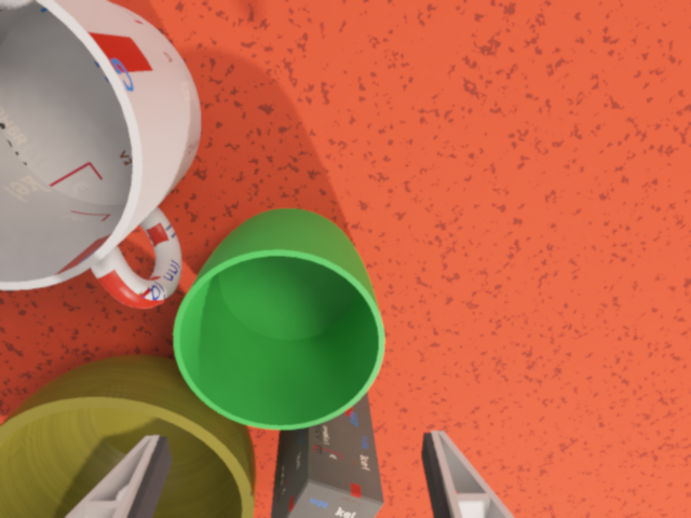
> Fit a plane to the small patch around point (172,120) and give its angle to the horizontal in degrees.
89
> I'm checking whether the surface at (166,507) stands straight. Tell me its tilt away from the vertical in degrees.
26
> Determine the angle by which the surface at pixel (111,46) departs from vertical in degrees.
0
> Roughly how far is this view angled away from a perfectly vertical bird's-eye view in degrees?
23
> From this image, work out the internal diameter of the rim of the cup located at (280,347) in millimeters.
71
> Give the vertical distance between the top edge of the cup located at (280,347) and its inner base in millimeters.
57
